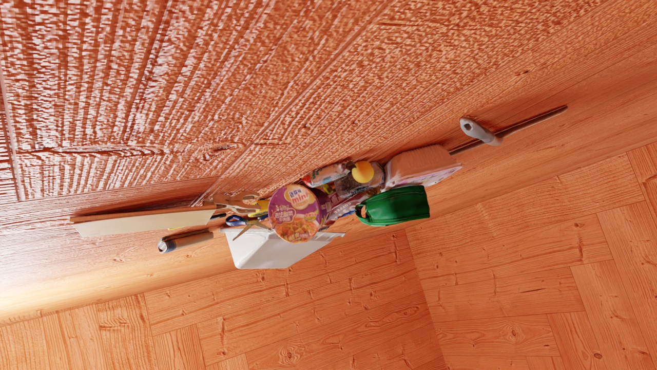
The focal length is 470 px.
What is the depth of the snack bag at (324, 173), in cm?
82.5
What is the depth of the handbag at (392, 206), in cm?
94.2
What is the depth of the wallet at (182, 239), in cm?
111.7
